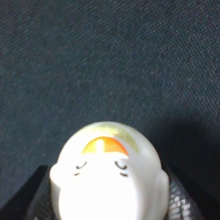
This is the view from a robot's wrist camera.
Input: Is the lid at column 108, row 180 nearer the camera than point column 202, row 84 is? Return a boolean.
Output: true
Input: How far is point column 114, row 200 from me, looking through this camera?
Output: about 8.9 cm
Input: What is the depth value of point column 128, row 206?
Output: about 8.9 cm
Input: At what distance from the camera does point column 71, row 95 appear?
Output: about 19.6 cm
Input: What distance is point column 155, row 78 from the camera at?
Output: about 19.4 cm
